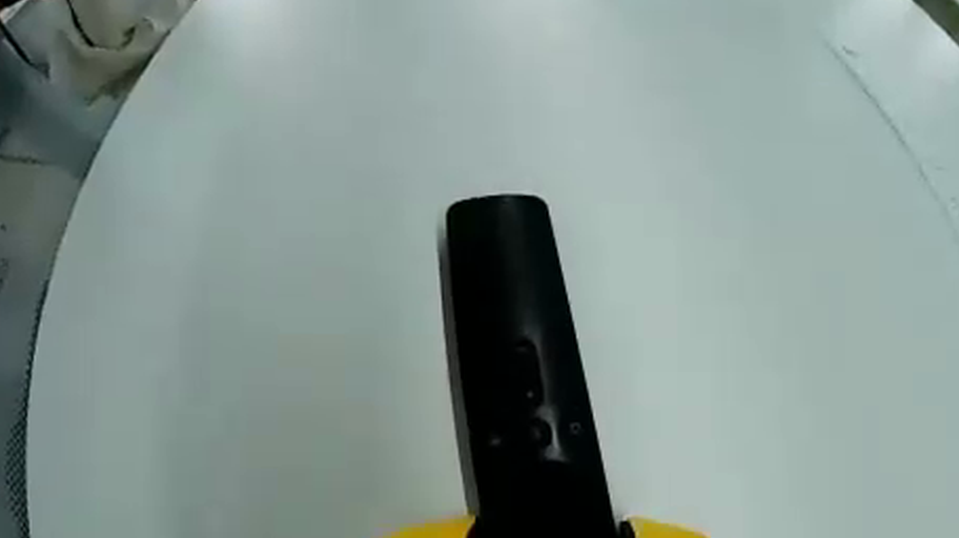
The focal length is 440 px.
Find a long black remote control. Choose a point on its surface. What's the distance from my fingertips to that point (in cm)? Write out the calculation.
Where the fingertips would meet: at (581, 483), depth ≈ 12.8 cm
Long black remote control: at (545, 511), depth ≈ 10.8 cm
Ahead = object depth - fingertip depth = 10.8 - 12.8 = -2.0 cm
Right of the fingertips ≈ -1.1 cm
Down from the fingertips ≈ 0.0 cm
Distance = √(ahead² + right² + down²) = √((-2.0)² + (-1.1)² + 0.0²) = 2.3 cm
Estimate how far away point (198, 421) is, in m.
0.12
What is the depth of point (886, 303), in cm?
17.1
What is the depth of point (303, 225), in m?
0.16
